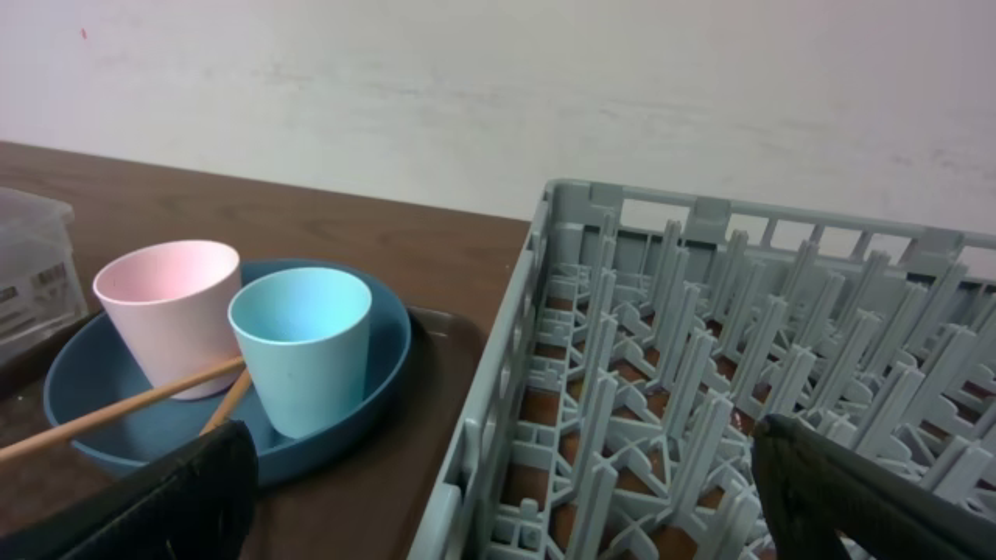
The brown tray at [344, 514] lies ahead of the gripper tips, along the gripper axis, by 0.119 meters.
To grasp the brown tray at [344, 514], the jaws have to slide left.
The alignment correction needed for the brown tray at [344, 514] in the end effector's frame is 0.080 meters left and 0.154 meters down.
